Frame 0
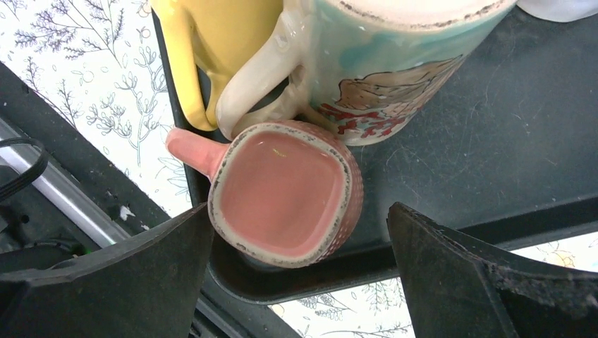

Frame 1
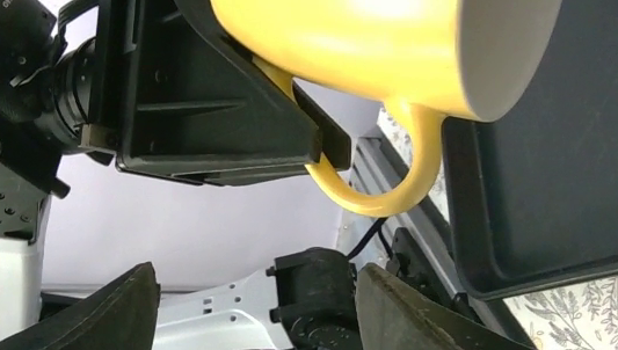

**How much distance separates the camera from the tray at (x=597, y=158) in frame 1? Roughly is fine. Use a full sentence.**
Along the camera's viewing axis, the tray at (x=597, y=158) in frame 1 is 0.31 meters out.

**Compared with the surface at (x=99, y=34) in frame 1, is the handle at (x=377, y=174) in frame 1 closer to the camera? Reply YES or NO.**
NO

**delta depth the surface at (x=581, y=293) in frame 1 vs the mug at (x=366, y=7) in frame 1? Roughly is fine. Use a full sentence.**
Taking the mug at (x=366, y=7) in frame 1 as the reference, the surface at (x=581, y=293) in frame 1 is farther away by 0.18 meters.

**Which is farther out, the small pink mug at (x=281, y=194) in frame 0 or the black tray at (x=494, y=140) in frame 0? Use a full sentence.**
Between the small pink mug at (x=281, y=194) in frame 0 and the black tray at (x=494, y=140) in frame 0, the one lying at greater depth is the black tray.

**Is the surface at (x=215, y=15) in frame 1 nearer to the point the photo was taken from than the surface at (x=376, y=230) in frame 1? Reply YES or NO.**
YES

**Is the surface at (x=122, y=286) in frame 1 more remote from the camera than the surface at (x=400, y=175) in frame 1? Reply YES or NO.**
NO

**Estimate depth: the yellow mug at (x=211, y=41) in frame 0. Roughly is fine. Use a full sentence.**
By my estimate, the yellow mug at (x=211, y=41) in frame 0 is 0.15 meters from the camera.

